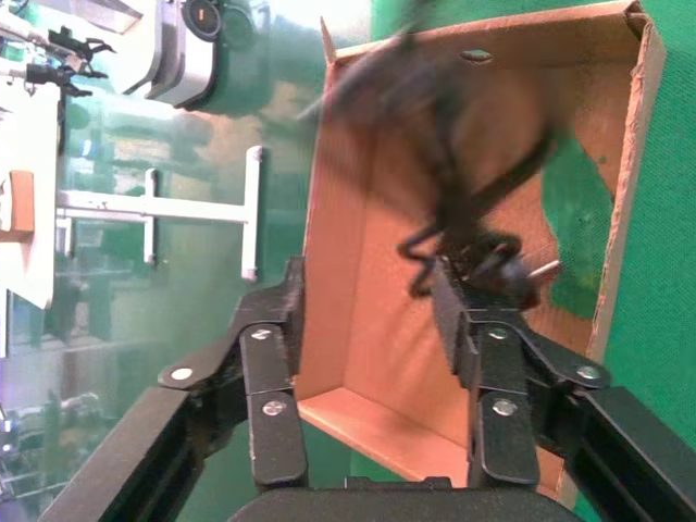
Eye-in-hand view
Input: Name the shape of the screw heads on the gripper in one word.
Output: Round
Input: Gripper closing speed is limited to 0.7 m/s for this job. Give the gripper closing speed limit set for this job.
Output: The gripper closing speed limit is 0.7 m/s.
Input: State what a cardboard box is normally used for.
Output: It is normally used for storing or shipping things.
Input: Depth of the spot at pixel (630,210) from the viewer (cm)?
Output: 22.3
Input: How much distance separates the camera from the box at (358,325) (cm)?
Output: 35.1
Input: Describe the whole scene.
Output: A black two-fingered gripper is held over an open brown cardboard container on a green surface, with a blurry bundle of dark, cable-like strands near its right finger. To the left is a shiny greenish floor with a white metal frame standing on it. Other equipment and a white tabletop are visible along the left edge.
